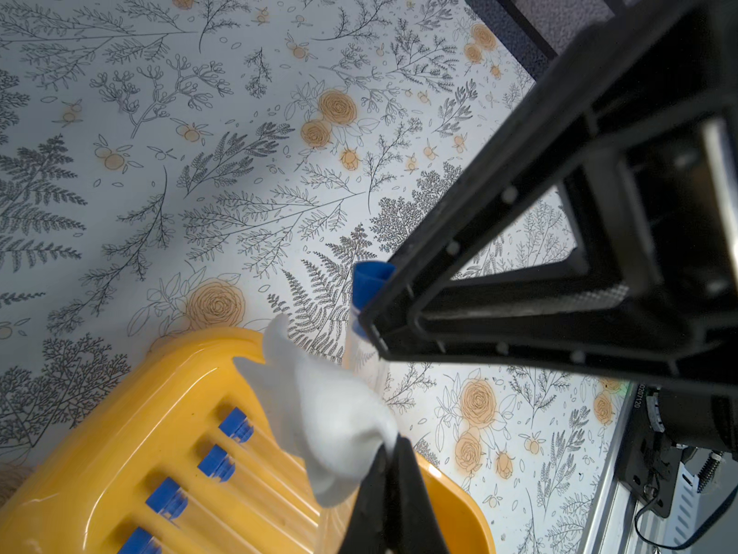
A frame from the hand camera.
The depth of point 23,201 is 22.5 cm.
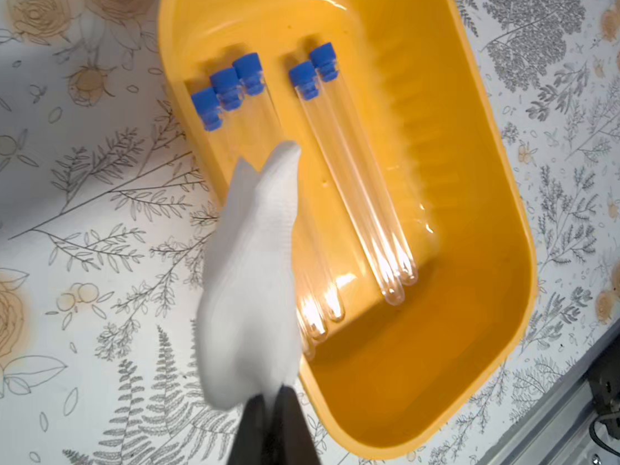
The depth of point 429,189 is 27.4 cm.
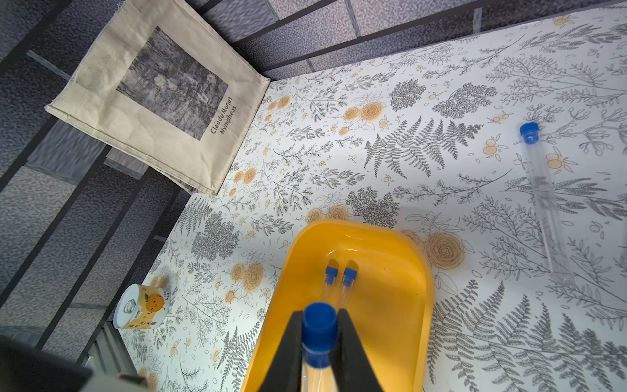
The depth of the coarse-weave canvas tote bag @ 152,102 is 46.2 cm.
